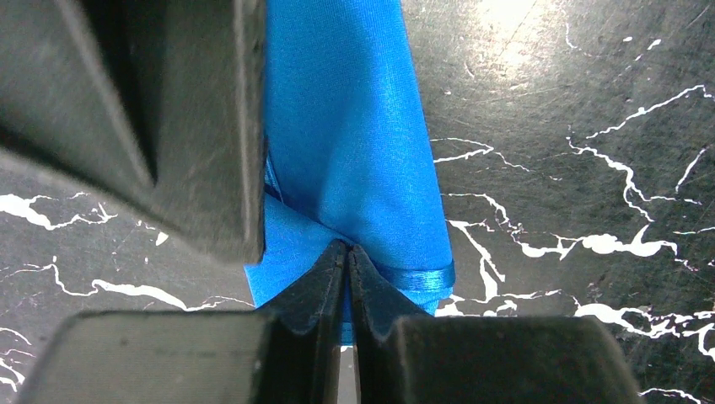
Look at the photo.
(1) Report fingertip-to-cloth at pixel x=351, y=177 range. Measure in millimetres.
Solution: Around 31 millimetres.
